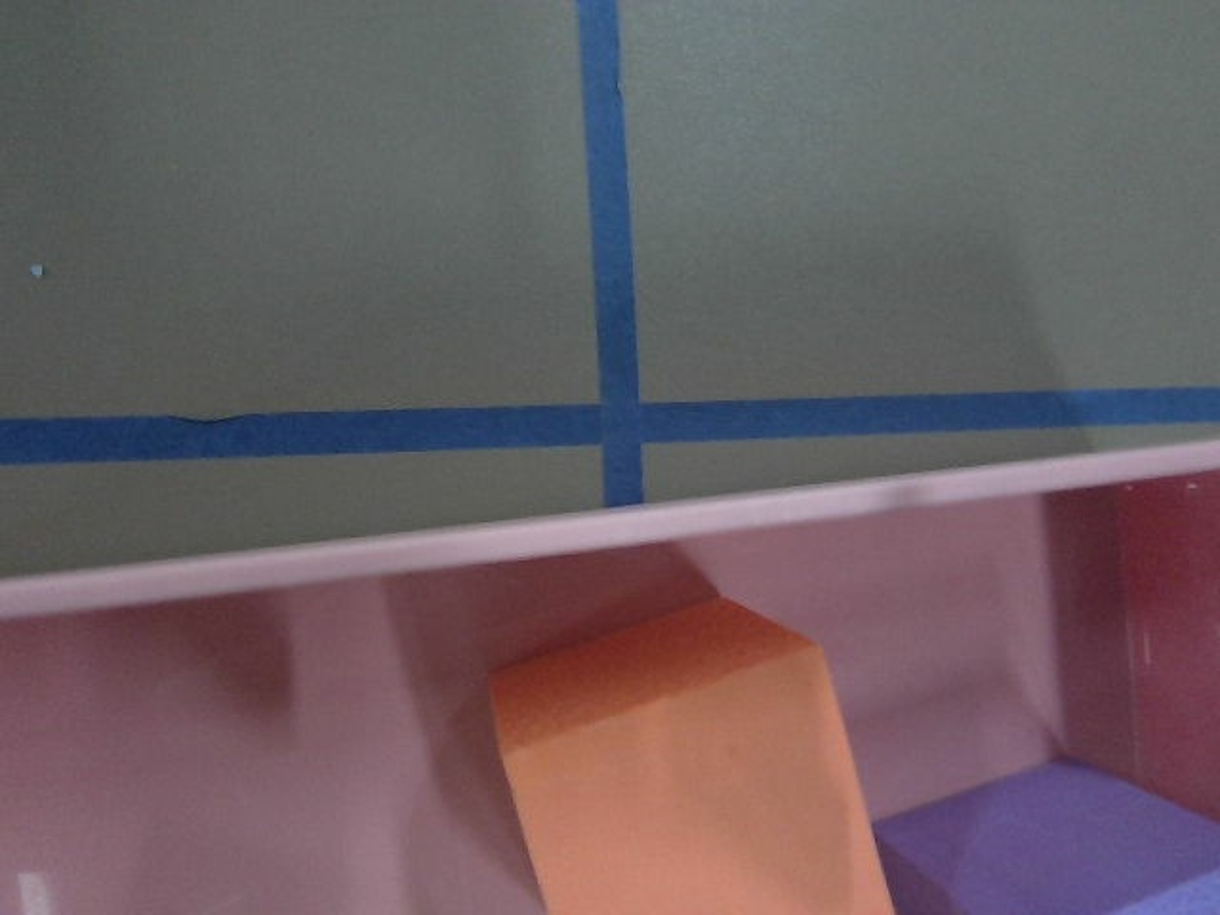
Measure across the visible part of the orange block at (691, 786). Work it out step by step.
True size ≈ 6.1 cm
Edge pixels: (524, 831), (846, 745)
Apparent size = √((846 − 524)² + (831 − 745)²) = 333 px
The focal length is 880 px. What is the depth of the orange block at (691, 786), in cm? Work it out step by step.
Depth = focal length × true size / apparent size = 880 × 6.1 / 333 = 16.1 cm
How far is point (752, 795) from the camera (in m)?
0.161
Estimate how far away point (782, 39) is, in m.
0.219
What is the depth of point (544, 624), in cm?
21.0
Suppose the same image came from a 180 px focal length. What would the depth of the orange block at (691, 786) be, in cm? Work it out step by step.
Depth = focal length × true size / apparent size = 180 × 6.1 / 333 = 3.3 cm
